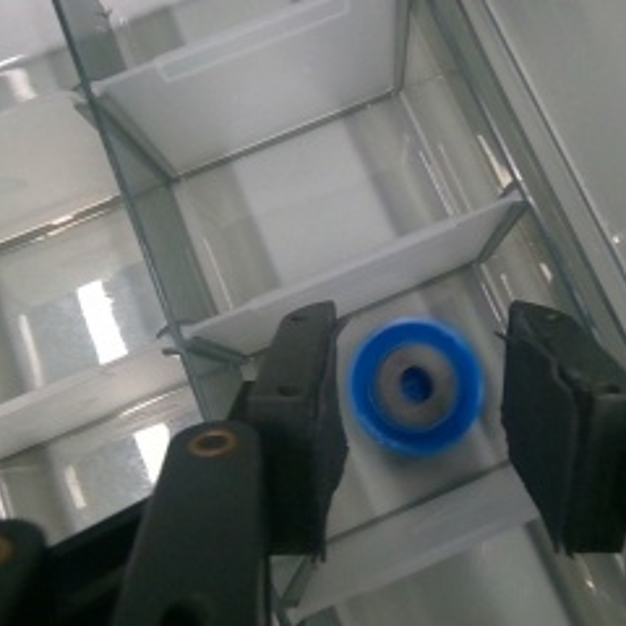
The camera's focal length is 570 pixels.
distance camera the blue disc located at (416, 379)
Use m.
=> Close to 0.10 meters.
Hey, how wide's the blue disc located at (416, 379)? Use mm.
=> About 23 millimeters.
